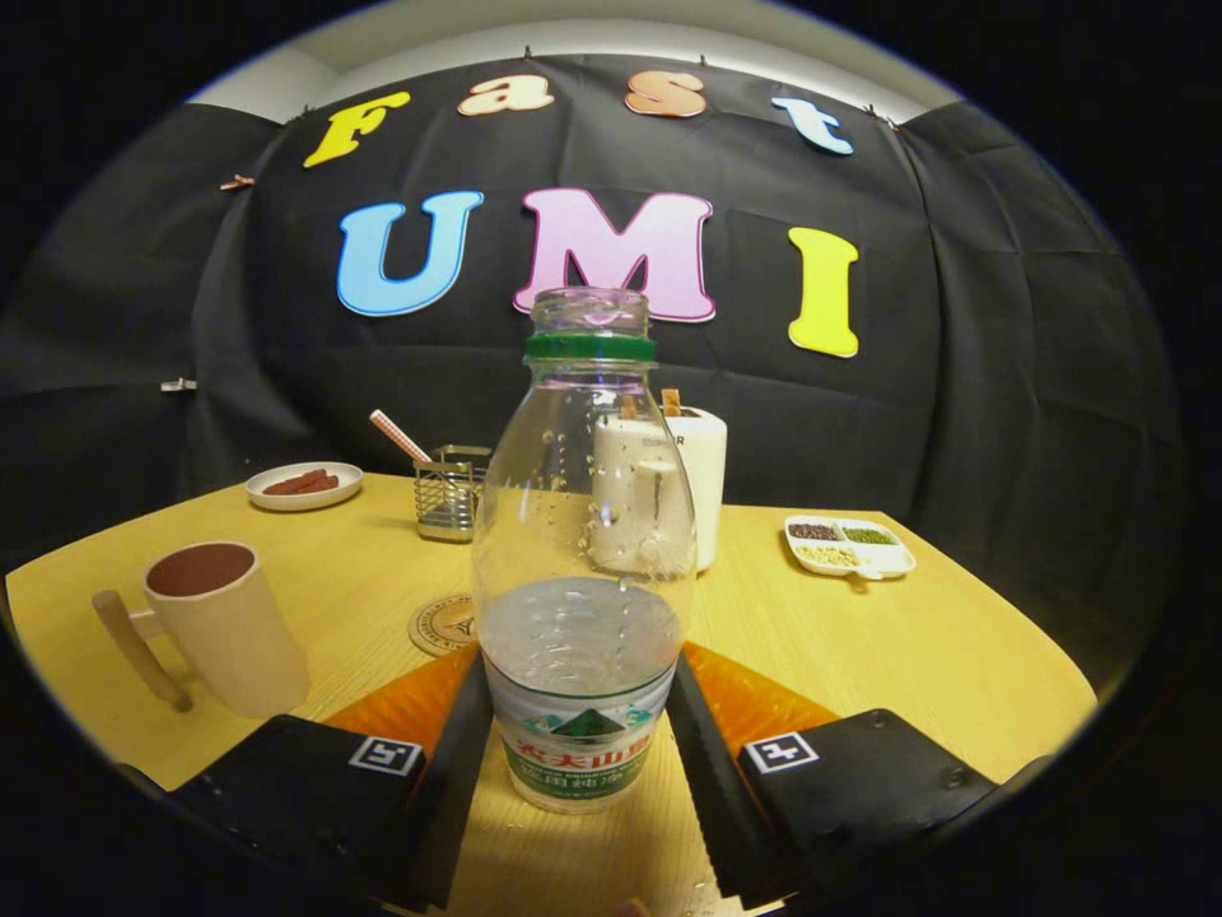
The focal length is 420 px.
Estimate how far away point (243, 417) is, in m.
0.770
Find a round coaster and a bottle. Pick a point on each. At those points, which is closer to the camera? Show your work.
Round coaster: pixel (444, 622), depth ≈ 25.2 cm
Bottle: pixel (586, 517), depth ≈ 9.0 cm
Compare the depths: 9.0 < 25.2
Closer to the camera: bottle
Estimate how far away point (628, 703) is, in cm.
9.8
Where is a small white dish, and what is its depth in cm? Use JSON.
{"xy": [885, 562], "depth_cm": 34.4}
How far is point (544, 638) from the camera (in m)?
0.094
